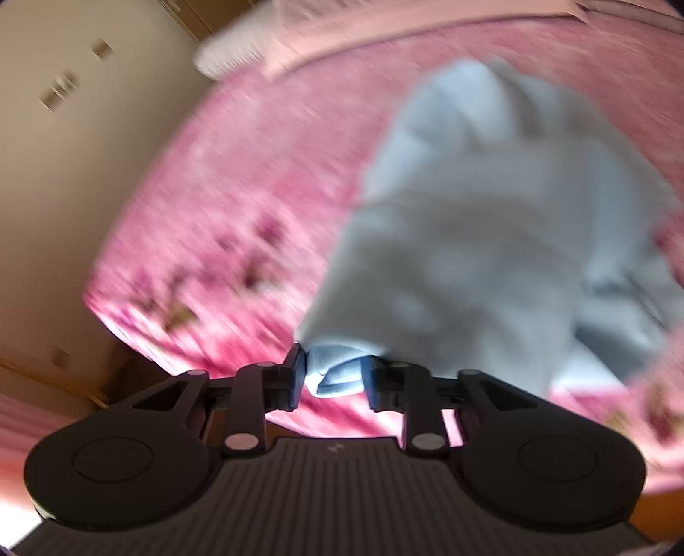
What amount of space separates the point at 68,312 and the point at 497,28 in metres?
1.896

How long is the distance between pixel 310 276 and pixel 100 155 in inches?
60.46

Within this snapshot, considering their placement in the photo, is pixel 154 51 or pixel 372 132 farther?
pixel 154 51

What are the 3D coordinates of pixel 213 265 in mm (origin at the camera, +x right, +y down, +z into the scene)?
(-162, -10, 404)

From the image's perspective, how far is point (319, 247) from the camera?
34.5 centimetres

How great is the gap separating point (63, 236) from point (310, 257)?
1464mm

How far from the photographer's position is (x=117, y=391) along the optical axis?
50.30 inches

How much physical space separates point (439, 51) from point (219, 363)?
2.038 feet

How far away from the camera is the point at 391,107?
1.433ft

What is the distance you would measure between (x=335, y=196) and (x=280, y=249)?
0.091 meters

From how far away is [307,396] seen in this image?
267mm

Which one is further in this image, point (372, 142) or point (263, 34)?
point (263, 34)

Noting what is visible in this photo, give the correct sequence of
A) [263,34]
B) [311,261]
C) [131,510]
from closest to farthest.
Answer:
[131,510] < [311,261] < [263,34]

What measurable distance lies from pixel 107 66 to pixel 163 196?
1.288 metres

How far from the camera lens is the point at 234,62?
775 mm

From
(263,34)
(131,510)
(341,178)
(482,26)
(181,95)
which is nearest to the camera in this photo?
(131,510)

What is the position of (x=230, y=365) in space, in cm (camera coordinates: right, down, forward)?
(-11.2, 9.9, 31.8)

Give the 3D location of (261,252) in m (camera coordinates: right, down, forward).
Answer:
(-0.089, -0.024, 0.378)

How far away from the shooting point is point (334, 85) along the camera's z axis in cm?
54.6

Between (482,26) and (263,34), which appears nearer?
(482,26)

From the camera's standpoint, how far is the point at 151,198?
2.035 ft

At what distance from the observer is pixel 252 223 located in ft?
1.365

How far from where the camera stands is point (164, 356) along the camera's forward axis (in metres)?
0.385
